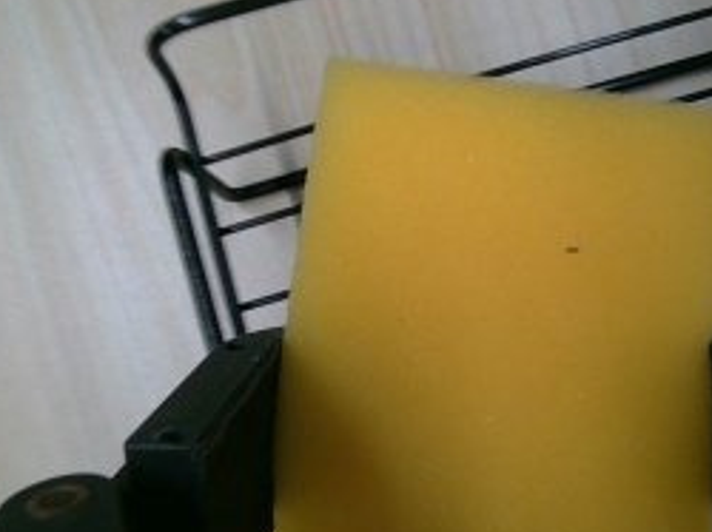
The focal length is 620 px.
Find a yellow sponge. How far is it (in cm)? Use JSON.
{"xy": [511, 288], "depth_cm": 7.8}
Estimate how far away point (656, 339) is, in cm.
8.0
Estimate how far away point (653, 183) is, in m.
0.079
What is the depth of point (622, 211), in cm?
7.9
